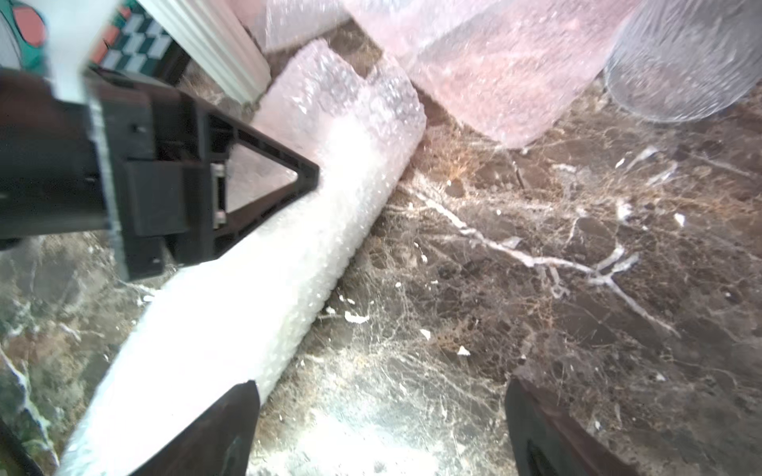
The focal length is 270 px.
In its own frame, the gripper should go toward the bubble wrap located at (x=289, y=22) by 97 mm left and 159 mm up.
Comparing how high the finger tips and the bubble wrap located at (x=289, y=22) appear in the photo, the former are lower.
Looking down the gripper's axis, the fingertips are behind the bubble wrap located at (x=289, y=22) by 292 mm.
